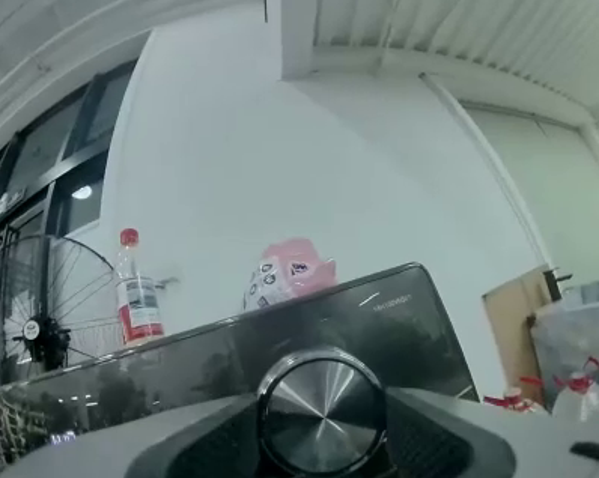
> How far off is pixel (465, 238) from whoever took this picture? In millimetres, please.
About 992mm
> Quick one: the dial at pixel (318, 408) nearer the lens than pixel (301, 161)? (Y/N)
Y
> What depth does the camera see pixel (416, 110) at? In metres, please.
About 1.357m
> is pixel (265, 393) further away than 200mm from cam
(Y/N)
N
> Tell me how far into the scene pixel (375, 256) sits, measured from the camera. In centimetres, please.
About 94.0cm
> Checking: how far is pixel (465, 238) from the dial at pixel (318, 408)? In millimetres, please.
About 1240mm
